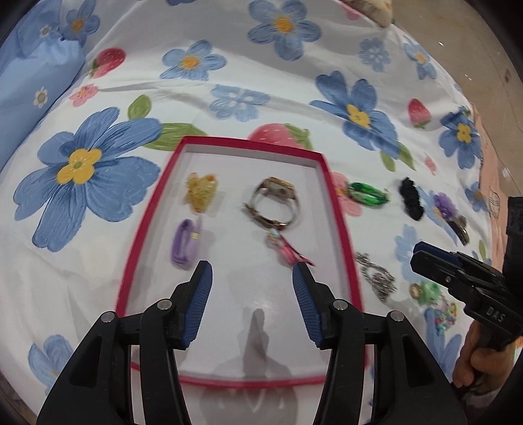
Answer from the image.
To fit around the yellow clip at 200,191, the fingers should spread 34 mm.
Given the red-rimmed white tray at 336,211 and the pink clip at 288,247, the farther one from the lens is the red-rimmed white tray.
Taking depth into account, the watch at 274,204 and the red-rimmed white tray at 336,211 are 78 mm apart.
